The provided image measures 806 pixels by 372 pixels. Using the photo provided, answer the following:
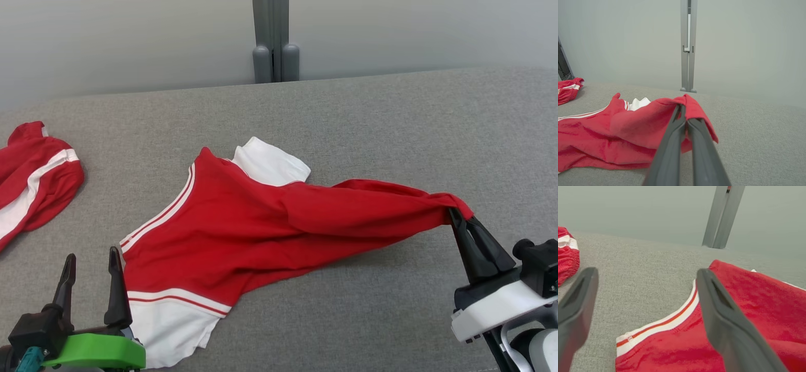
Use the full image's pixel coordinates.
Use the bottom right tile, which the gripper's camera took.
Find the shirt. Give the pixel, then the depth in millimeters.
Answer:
[793, 351], 233 millimeters

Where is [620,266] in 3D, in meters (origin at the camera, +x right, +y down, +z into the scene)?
(-0.091, -0.018, 0.354)

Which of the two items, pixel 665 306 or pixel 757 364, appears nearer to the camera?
pixel 757 364

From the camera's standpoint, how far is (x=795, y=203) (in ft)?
2.482

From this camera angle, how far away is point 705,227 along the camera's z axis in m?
0.777

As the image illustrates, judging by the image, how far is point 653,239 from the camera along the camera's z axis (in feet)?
2.556

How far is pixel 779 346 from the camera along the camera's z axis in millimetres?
235

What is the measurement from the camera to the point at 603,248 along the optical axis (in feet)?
1.312

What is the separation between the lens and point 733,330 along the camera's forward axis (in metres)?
0.079

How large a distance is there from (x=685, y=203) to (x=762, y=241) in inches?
10.76

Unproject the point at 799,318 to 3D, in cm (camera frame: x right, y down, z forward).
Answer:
(11.6, 4.0, 27.3)

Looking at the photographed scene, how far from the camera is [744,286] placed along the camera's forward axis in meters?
0.304

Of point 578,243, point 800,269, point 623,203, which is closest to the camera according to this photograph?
point 578,243

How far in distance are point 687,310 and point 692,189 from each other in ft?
1.695

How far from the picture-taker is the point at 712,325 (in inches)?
3.43

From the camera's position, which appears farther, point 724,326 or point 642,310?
point 642,310

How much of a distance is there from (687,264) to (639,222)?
40.4cm

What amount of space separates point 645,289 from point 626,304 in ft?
0.134
